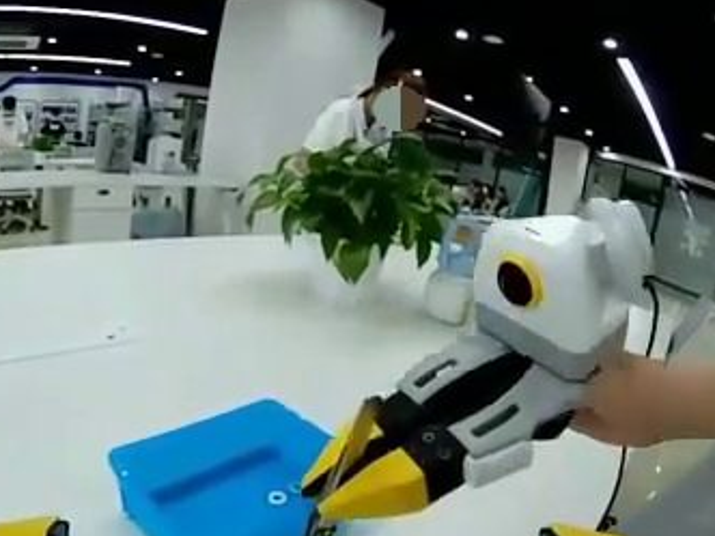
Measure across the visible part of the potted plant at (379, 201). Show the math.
True span ≈ 31.0 cm
Edges: (283, 230), (444, 182)
Span in pixels = √((444 - 283)² + (230 - 182)²) = 168 px
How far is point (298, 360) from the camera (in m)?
0.61
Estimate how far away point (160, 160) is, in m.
3.19
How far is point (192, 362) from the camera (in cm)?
55.8
